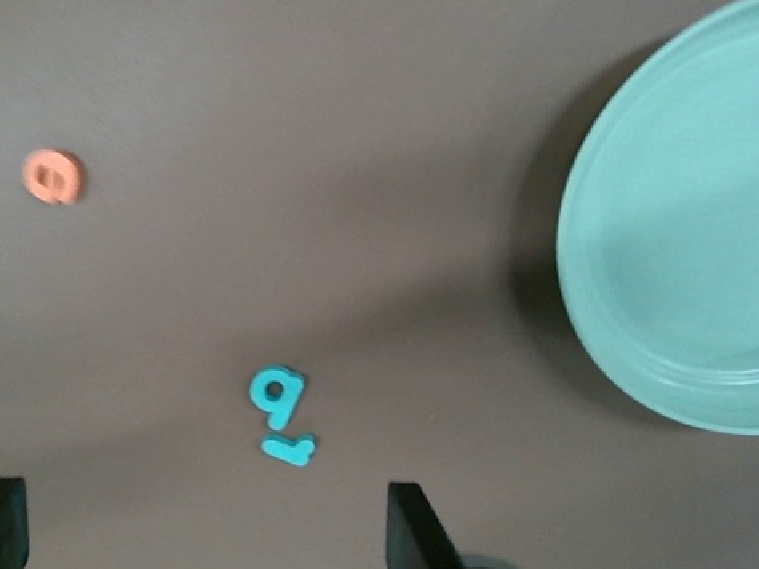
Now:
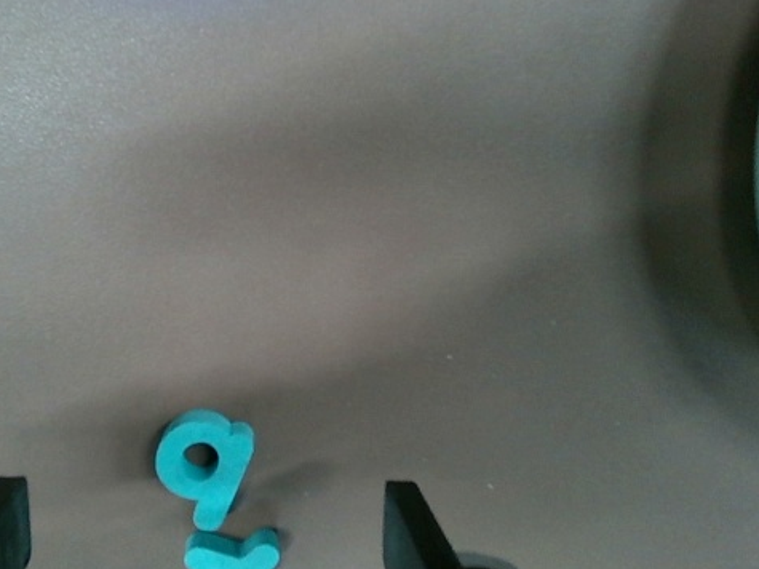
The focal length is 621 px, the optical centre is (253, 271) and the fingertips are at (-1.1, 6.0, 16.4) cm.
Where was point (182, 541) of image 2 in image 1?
[261, 435]
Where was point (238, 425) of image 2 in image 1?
[296, 374]
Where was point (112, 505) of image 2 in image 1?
[225, 412]
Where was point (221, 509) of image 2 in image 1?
[284, 418]
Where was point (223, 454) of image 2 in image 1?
[286, 388]
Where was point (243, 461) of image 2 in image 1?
[297, 392]
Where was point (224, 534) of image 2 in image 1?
[284, 434]
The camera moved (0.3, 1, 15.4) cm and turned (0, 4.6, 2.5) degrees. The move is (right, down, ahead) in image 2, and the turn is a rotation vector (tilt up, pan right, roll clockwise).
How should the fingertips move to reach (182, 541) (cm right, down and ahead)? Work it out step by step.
Same point in image 1: (261, 435)
Lens distortion: small
Without the rotation = (261, 435) rotated by (0, -4.6, -2.5) degrees = (218, 436)
Disparity in y = 436 - 541 = -105 px
Pixels from centre = 436 - 271 = 165 px
Depth = (focal length * move down - pixels from centre * move ahead) / disparity = (621 * 1 - 165 * 15.4) / (-105) = (621 - 2541) / (-105) = -1920 / (-105) = 18.3 cm
Right of the camera = (x - centre x) * depth / focal length = (182 - 253) * 18.3 / 621 = -2.1 cm
Down from the camera = (y - centre y) * depth / focal length = (541 - 271) * 18.3 / 621 = 8.0 cm
Offset = (right, down, depth) - fingertips = (-2.1, 8.0, 18.3) - (-1.1, 6.0, 16.4) = (-1.0, 2.0, 1.9) cm
Between the fingers? no
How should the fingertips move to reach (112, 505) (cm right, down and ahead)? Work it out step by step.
Same point in image 1: (225, 412)
Lens distortion: small
Without the rotation = (225, 412) rotated by (0, -4.6, -2.5) degrees = (181, 415)
Disparity in y = 415 - 505 = -90 px
Pixels from centre = 415 - 271 = 144 px
Depth = (focal length * move down - pixels from centre * move ahead) / disparity = (621 * 1 - 144 * 15.4) / (-90) = (621 - 2217.6) / (-90) = -1596.6 / (-90) = 17.7 cm
Right of the camera = (x - centre x) * depth / focal length = (112 - 253) * 17.7 / 621 = -4.0 cm
Down from the camera = (y - centre y) * depth / focal length = (505 - 271) * 17.7 / 621 = 6.7 cm
Offset = (right, down, depth) - fingertips = (-4.0, 6.7, 17.7) - (-1.1, 6.0, 16.4) = (-2.9, 0.7, 1.3) cm
Between the fingers? maybe
